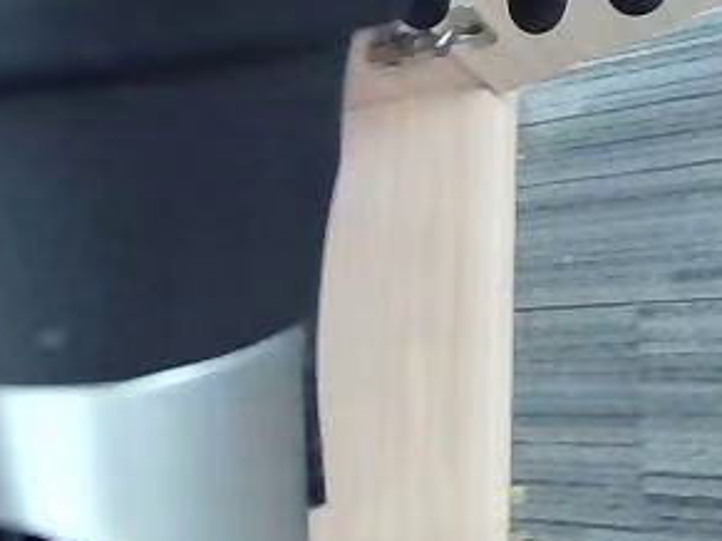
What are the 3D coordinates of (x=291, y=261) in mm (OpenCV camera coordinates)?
(-6, -1, 69)

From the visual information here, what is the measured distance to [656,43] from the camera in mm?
669

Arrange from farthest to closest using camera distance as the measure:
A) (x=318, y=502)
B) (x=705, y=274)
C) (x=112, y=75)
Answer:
(x=705, y=274) → (x=318, y=502) → (x=112, y=75)

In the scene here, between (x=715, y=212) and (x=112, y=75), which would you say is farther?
(x=715, y=212)

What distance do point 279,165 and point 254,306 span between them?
0.01 m

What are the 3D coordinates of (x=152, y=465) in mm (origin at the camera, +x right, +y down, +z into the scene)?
(-17, 16, 67)

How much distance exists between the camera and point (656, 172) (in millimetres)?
647

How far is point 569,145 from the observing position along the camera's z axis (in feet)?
2.30

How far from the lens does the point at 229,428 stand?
0.07 meters

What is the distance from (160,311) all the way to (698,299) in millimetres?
623

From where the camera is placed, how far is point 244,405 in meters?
0.07

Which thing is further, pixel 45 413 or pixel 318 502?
pixel 318 502

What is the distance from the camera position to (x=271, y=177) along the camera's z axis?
0.06 meters

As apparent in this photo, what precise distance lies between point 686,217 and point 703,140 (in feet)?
0.24

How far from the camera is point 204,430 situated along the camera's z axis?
0.07 m

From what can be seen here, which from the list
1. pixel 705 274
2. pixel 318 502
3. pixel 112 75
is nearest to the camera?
pixel 112 75

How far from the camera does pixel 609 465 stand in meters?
0.63

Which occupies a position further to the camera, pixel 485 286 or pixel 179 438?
pixel 485 286

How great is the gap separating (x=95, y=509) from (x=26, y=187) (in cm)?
2.8

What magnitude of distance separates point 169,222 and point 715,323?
24.46 inches

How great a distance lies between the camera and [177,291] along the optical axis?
2.47 inches

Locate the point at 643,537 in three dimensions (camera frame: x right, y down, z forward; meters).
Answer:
(0.226, 0.212, 0.605)
